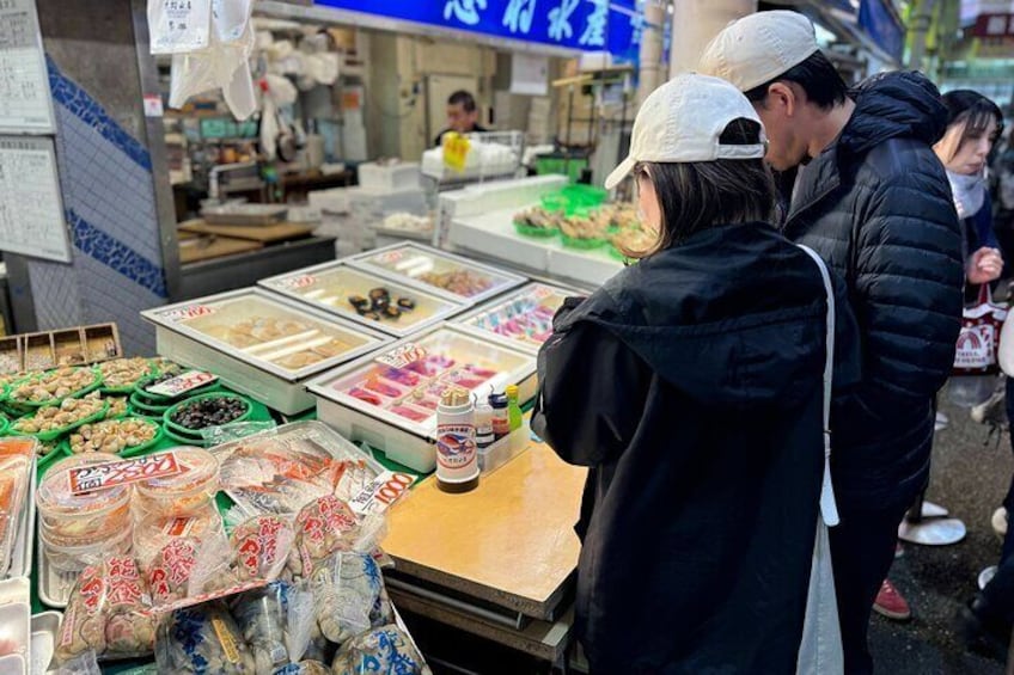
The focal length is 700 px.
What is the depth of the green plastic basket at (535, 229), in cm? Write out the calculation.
Endpoints: (513, 225), (557, 232)
Real size ~ 25.0 cm
Size in pixels = sqrt((557 - 513)**2 + (232 - 225)**2) = 45 px
Distance from the camera = focal length * real size / size in pixels = 700 * 25.0 / 45 = 388.9 cm
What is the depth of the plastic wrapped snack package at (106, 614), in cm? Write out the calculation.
Endpoints: (108, 557), (108, 660)
Real size ~ 20.3 cm
Size in pixels = 660 - 557 = 103 px
Distance from the camera = focal length * real size / size in pixels = 700 * 20.3 / 103 = 138.0 cm
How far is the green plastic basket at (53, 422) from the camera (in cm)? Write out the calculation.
Endpoints: (22, 435), (103, 399)
Real size ~ 27.4 cm
Size in pixels = sqrt((103 - 22)**2 + (435 - 399)**2) = 89 px
Distance from the camera = focal length * real size / size in pixels = 700 * 27.4 / 89 = 215.5 cm
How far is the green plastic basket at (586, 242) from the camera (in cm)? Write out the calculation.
Endpoints: (559, 236), (606, 241)
Real size ~ 25.3 cm
Size in pixels = sqrt((606 - 559)**2 + (241 - 236)**2) = 47 px
Distance from the camera = focal length * real size / size in pixels = 700 * 25.3 / 47 = 376.8 cm
